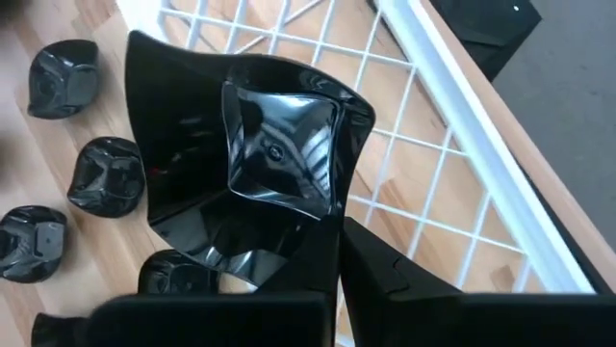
The depth of the square black dish near (274, 153) is five inches.
The front-to-back separation from the point at (138, 113) back to the point at (90, 279) is nine inches.
As for the point at (397, 258) and the point at (395, 170), the farther away is the point at (395, 170).
distance from the point at (395, 170) to the square black dish near (274, 153) is roughly seven inches
Of the point at (464, 51) and the point at (533, 76), the more remote from the camera is the point at (533, 76).
As the crow flies, the point at (537, 69) to the point at (397, 258) is forty-nine inches.
The camera depth at the point at (537, 69) is forty inches.
